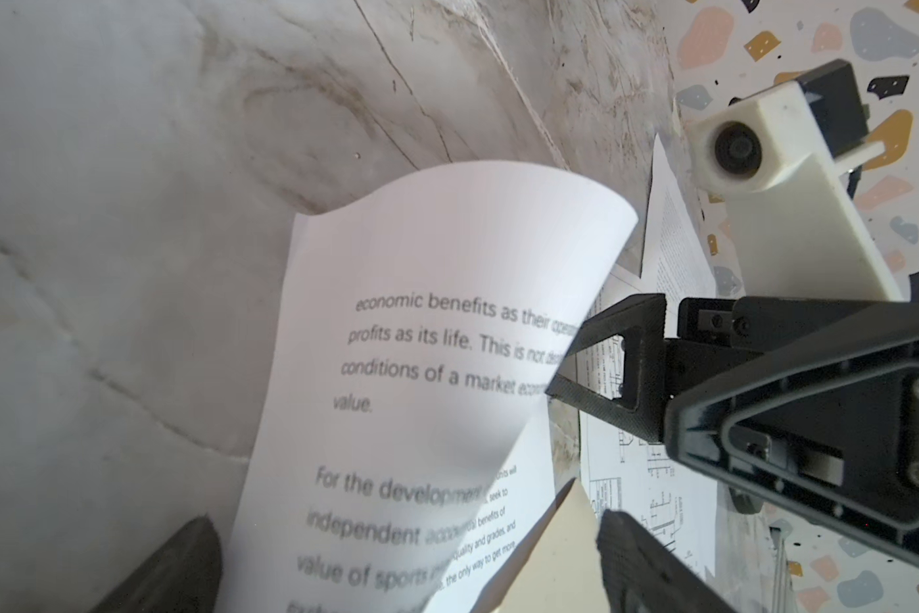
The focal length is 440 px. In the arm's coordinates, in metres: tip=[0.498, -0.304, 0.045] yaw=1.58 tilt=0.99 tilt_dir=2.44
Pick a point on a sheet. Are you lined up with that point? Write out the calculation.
Sheet: pixel (632, 478)
Going straight down, the gripper lands at: (313, 518)
Gap right in the image ≈ 0.227 m
Gap up in the image ≈ -0.016 m (measured in the arm's xy plane; from this camera angle, the point appears above the landing spot)
Image right, in the arm's axes = (cos(yaw), sin(yaw)) = (cos(1.58), sin(1.58)) = (-0.009, 1.000)
Image up, in the arm's axes = (-sin(yaw), cos(yaw)) = (-1.000, -0.009)
Move = gap right × image right + gap up × image up = 0.227 × (-0.009, 1.000) + (-0.016) × (-1.000, -0.009) = (0.014, 0.227) m
Goal = tip + move = (0.498, -0.304) + (0.014, 0.227) = (0.512, -0.077) m
Distance to move = √(0.014² + 0.227²) = 0.227 m
Lined up (within 0.02 m)? 0.227 ≥ 0.02, so no
